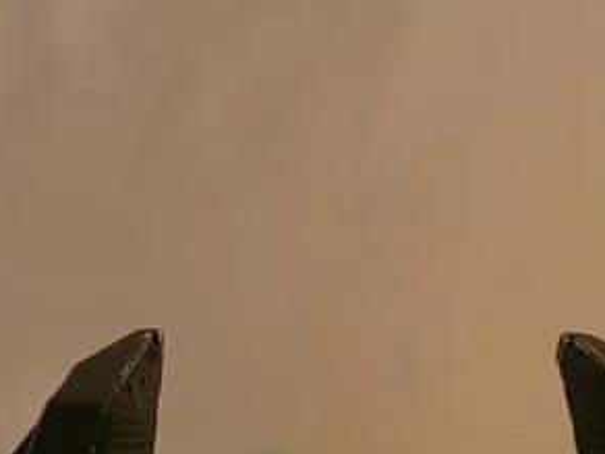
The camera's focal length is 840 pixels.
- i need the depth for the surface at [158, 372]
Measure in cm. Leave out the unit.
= 10.9
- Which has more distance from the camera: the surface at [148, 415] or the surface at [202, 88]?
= surface at [202, 88]
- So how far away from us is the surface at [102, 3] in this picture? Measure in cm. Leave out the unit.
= 37.0
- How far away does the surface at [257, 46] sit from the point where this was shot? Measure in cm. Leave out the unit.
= 35.0
